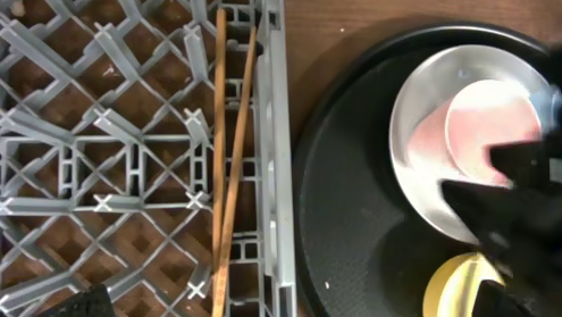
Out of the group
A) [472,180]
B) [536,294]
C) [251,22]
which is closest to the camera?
[536,294]

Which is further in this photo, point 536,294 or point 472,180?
point 472,180

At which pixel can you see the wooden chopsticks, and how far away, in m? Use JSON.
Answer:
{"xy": [236, 155], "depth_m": 0.302}

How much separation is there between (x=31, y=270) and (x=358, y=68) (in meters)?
0.319

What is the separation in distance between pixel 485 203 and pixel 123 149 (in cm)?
26.0

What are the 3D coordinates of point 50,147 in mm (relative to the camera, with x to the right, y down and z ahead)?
(-185, -9, 303)

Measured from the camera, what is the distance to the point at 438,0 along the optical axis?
0.377 m

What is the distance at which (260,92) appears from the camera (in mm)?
283

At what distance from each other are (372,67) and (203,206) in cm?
20.3

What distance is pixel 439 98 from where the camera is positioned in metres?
0.353

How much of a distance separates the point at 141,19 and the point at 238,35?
82 mm

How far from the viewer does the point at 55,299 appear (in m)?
0.289

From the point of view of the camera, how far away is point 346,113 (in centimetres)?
34.4

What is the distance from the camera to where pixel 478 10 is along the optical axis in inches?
15.02

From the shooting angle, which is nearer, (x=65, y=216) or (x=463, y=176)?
(x=463, y=176)

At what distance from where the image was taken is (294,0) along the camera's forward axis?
0.356 m

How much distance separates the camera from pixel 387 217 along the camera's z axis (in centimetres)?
33.5

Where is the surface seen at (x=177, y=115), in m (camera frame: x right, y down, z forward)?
(-0.085, -0.035, 0.309)
